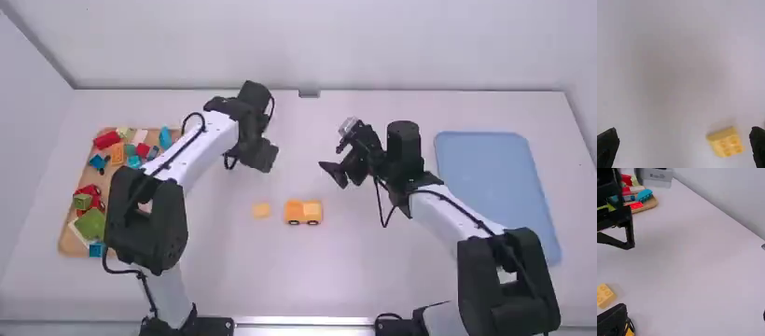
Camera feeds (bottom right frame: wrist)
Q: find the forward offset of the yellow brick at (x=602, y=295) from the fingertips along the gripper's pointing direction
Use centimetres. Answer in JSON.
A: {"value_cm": 13.7}
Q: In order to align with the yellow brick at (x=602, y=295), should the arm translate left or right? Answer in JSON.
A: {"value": "left"}
